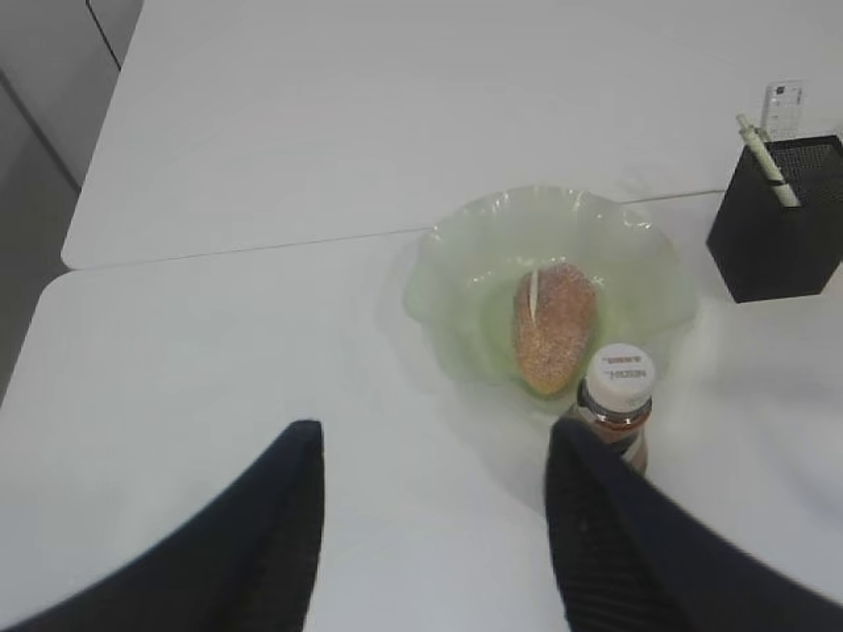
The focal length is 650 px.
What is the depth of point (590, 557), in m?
0.10
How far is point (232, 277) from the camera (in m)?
0.60
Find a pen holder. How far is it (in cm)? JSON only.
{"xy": [773, 250], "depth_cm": 48.8}
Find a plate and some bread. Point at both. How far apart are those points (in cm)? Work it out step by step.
Plate: at (476, 256), depth ≈ 56.2 cm
Bread: at (551, 342), depth ≈ 46.3 cm
Gap in the image plane ≈ 8.2 cm
Depth gap = 56.2 - 46.3 = 9.9 cm
Straight-line distance = sqrt(gap in the image plane^2 + depth gap^2) = sqrt(8.2^2 + 9.9^2) = 12.9 cm
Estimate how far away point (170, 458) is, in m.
0.49
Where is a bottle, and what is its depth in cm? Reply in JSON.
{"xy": [615, 387], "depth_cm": 31.2}
